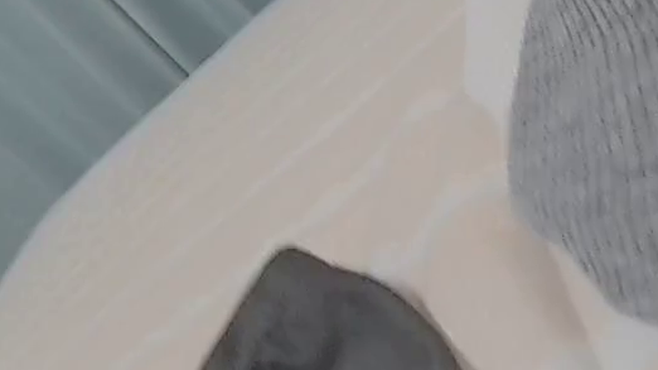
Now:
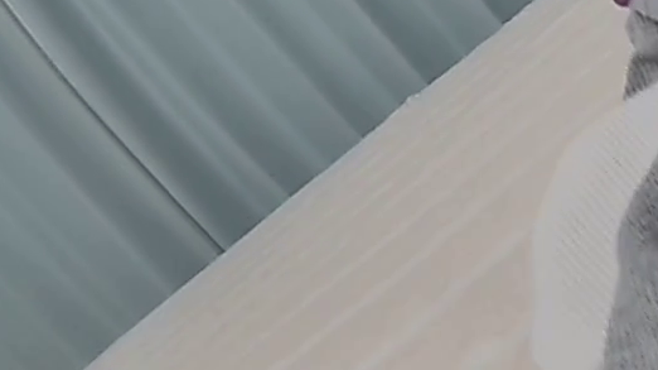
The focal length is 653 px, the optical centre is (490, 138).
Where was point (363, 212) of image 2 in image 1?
[327, 12]
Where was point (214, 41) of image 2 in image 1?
out of view
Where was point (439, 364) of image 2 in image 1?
[384, 120]
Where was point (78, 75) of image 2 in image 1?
out of view
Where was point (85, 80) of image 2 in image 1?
out of view
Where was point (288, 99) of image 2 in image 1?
out of view
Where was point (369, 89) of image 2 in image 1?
out of view
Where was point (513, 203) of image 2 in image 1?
out of view
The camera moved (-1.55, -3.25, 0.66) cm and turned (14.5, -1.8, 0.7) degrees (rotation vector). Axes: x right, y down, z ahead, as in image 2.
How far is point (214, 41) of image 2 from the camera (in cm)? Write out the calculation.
In image 1: out of view, so can't triangulate
Depth ≈ 127.7 cm
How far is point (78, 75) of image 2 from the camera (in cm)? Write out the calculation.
In image 1: out of view, so can't triangulate
Depth ≈ 126.0 cm
